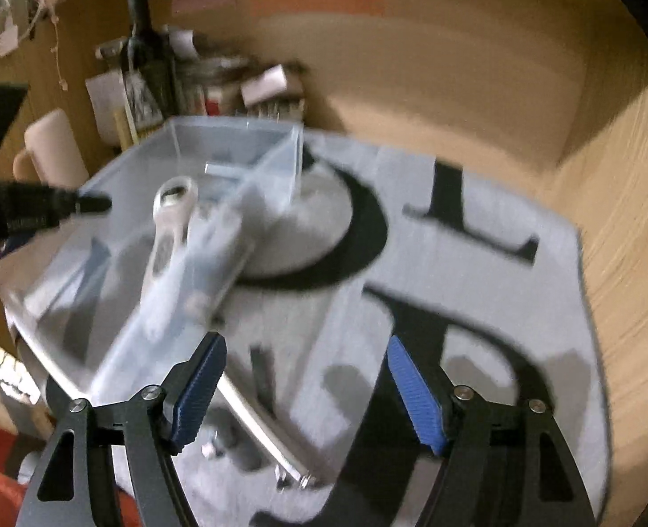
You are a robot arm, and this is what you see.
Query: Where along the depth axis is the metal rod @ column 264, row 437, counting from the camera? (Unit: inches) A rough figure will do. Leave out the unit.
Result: 5
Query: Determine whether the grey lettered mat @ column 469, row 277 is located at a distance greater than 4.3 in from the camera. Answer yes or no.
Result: yes
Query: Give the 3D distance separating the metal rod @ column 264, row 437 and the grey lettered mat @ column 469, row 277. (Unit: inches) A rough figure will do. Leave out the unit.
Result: 8
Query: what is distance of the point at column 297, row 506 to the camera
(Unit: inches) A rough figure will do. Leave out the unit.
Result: 4
